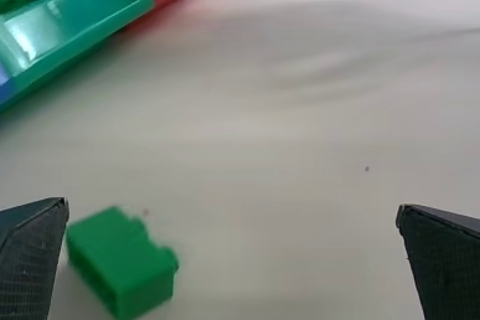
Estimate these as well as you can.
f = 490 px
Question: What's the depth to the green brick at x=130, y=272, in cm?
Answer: approximately 13.5 cm

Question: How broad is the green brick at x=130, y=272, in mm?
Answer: approximately 22 mm

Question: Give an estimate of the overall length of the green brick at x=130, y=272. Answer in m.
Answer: approximately 0.034 m

